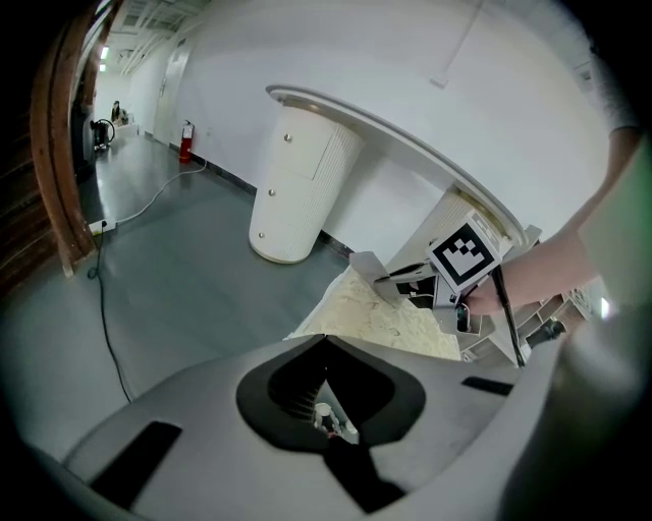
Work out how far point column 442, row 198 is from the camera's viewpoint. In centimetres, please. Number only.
48.4
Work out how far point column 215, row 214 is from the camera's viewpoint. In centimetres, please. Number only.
91.4
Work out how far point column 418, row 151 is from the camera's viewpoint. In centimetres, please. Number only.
35.0
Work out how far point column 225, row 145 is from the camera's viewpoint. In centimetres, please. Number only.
112.9
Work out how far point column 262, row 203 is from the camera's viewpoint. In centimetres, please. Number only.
65.6
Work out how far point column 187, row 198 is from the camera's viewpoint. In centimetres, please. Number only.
88.7
